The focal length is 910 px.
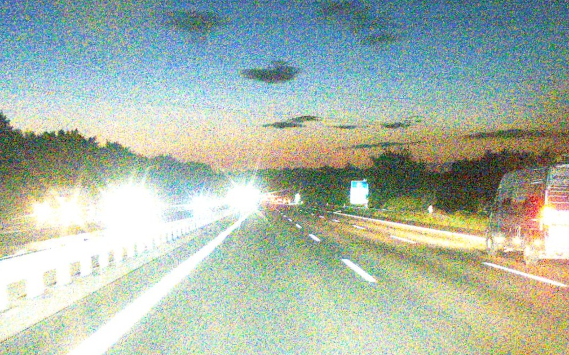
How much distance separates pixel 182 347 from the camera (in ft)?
31.1

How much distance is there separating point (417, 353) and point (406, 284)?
781 cm

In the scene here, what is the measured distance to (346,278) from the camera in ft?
60.2

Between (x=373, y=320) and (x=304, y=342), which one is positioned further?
(x=373, y=320)

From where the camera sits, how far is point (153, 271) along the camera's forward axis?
19.1 meters

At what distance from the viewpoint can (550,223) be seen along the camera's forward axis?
22025mm

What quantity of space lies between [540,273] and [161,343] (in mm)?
12874

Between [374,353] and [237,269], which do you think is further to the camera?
[237,269]

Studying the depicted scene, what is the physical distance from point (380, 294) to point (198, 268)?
5.90 m

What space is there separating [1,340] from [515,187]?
18.2 metres

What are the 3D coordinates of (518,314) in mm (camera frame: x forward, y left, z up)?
(12747, -3289, -1836)

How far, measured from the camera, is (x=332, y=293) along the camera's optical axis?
15128mm

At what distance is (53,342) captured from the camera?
9597 mm

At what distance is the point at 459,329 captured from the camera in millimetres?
11097

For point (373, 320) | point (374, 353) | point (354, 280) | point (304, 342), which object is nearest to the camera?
point (374, 353)

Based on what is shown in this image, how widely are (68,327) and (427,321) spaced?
4584mm

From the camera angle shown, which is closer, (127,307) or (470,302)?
(127,307)

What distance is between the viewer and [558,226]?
837 inches

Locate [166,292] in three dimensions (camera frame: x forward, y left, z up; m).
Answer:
(14.95, 1.94, -1.80)

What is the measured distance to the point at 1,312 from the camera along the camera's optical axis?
11914 mm

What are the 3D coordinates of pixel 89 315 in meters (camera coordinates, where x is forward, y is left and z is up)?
(12.01, 2.57, -1.74)

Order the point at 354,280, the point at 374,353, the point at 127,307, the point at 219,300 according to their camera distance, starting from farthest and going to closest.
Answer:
the point at 354,280
the point at 219,300
the point at 127,307
the point at 374,353

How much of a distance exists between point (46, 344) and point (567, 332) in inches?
241
